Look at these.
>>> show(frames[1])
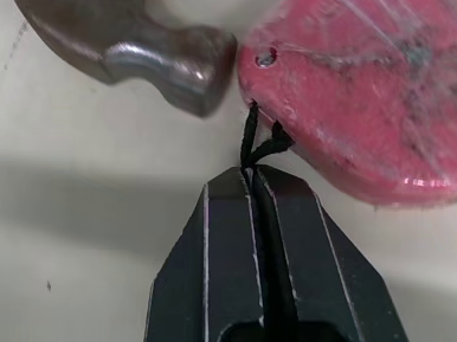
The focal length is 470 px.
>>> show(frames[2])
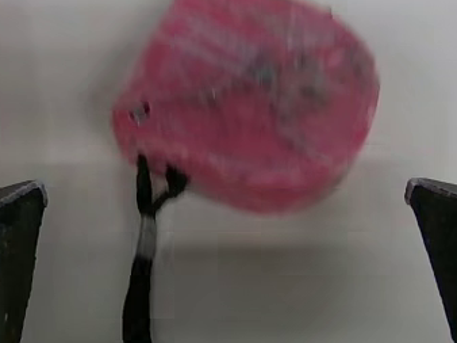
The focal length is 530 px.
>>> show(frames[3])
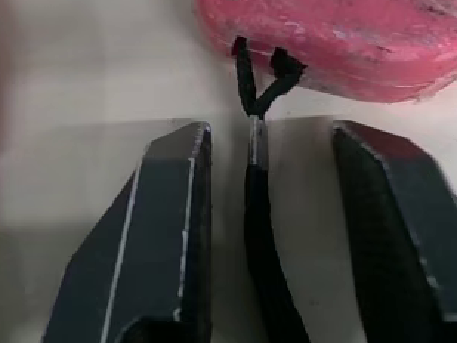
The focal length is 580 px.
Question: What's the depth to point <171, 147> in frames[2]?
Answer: Roughly 11.2cm from the viewpoint.

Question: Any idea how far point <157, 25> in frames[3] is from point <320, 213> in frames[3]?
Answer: Best guess: 4.6cm.

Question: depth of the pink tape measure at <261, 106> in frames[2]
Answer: The pink tape measure at <261, 106> in frames[2] sits about 12.0cm away.

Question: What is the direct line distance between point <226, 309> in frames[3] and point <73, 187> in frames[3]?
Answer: Just about 3.2cm.

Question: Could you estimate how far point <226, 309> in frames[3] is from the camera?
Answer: Close to 9.0cm.

